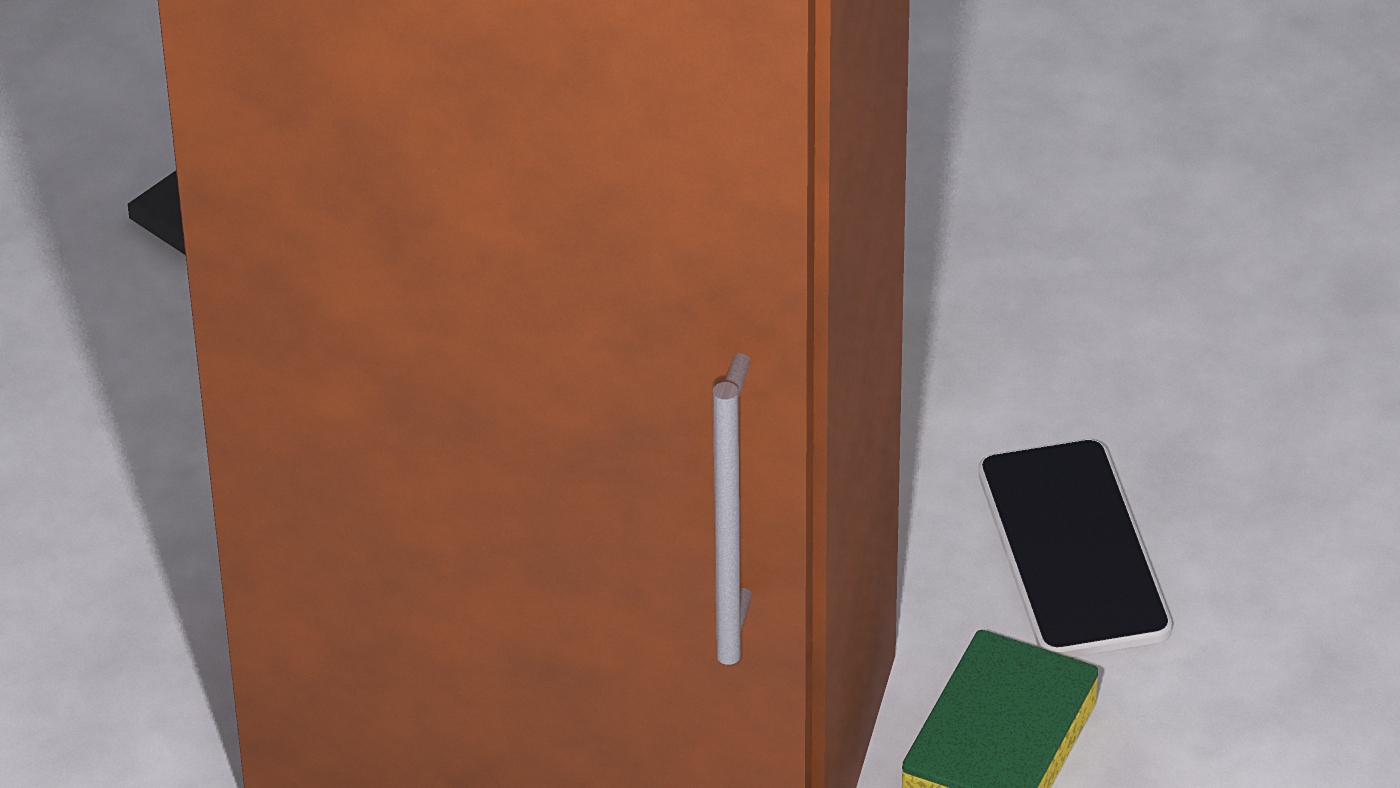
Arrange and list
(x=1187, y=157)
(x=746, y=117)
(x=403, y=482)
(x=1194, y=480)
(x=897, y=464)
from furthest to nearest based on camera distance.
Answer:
(x=1187, y=157) → (x=1194, y=480) → (x=897, y=464) → (x=403, y=482) → (x=746, y=117)

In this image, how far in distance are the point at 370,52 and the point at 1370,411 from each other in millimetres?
774

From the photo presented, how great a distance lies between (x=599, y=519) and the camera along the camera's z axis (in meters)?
2.394

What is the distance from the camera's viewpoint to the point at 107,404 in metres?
2.816

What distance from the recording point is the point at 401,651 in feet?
8.175

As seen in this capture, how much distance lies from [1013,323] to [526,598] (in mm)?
497

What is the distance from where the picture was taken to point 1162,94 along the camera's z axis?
2984 mm

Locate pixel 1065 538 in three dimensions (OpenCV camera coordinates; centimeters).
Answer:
(18.9, 7.5, 272.5)

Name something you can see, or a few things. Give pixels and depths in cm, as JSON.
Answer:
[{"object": "phone", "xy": [1074, 548], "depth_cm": 272.0}]

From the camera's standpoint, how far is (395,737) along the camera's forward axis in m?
2.537

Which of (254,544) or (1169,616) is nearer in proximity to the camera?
(254,544)

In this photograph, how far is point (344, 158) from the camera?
2274mm

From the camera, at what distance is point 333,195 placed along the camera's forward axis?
7.517 feet

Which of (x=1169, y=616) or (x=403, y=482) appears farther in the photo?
(x=1169, y=616)

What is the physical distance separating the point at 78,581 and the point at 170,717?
109 mm

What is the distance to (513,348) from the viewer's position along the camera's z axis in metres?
2.330

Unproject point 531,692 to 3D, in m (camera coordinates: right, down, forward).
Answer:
(-0.080, 0.141, 2.489)

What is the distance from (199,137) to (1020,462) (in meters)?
0.632
